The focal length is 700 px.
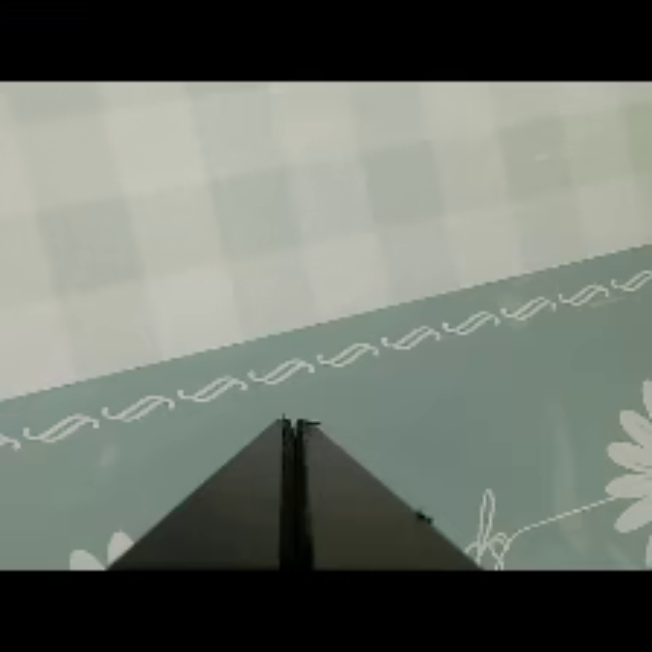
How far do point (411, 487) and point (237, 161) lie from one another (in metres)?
0.186

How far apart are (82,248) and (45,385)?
0.064 meters

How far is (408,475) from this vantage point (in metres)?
0.360

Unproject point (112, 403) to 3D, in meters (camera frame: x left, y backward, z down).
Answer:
(0.088, -0.322, 0.030)

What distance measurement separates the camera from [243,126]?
1.112ft

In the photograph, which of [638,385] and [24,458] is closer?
[24,458]

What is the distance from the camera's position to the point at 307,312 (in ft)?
1.134

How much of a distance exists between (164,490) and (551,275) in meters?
0.233

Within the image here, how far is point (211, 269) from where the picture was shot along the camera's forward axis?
0.334 metres

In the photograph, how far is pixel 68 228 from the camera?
31.8 centimetres

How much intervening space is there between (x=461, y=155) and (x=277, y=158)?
9.9cm

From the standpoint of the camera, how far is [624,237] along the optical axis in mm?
394

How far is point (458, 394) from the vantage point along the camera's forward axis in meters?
0.367

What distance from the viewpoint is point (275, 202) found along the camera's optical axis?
13.48 inches

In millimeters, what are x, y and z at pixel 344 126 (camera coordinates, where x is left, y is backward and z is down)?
(-21, -352, -106)

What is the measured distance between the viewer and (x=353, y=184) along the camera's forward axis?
1.158ft

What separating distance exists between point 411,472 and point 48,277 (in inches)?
7.93

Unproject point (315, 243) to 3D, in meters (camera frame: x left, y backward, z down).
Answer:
(-0.006, -0.347, -0.047)

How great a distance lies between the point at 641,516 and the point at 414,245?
0.204m
